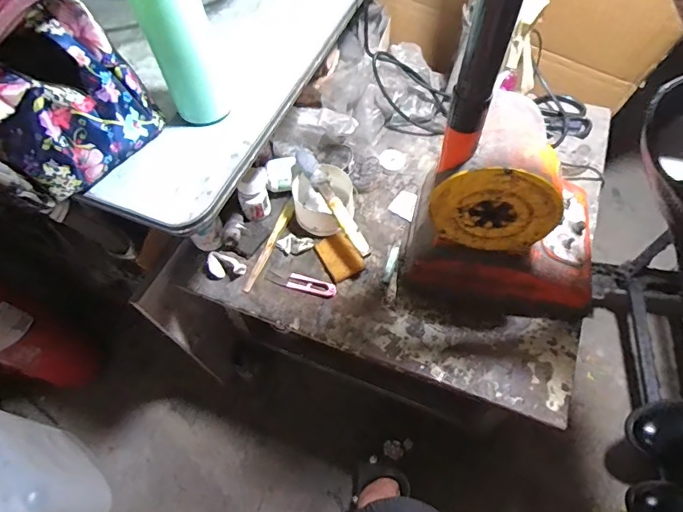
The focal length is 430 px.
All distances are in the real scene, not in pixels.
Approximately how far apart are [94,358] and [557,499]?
933mm

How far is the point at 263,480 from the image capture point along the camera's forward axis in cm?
84.5

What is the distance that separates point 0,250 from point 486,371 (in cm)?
90.2

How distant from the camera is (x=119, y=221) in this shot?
22.18 inches

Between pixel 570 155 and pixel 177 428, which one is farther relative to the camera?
pixel 177 428

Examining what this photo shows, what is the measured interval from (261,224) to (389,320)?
0.796ft

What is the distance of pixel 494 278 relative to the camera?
53.5 centimetres

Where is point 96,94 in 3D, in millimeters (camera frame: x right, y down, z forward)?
(-240, -159, 423)

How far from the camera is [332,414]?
862mm

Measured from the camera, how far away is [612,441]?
846 mm

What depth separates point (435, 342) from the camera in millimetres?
561

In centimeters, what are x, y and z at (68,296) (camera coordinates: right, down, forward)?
(-48.5, 7.2, 76.7)

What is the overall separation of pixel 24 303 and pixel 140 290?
279 mm

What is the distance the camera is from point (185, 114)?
0.499m

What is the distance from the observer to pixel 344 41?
768mm

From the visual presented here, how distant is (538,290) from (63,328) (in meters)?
0.807

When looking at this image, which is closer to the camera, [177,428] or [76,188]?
[76,188]

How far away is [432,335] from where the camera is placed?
56.6 centimetres

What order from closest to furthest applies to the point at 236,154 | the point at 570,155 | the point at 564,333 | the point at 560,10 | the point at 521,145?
the point at 521,145
the point at 236,154
the point at 564,333
the point at 570,155
the point at 560,10

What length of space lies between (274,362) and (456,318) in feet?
1.526

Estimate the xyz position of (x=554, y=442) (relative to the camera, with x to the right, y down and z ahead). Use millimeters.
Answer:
(428, 374, 864)

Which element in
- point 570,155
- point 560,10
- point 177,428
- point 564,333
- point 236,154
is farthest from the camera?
point 177,428

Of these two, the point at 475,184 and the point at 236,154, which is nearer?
the point at 475,184
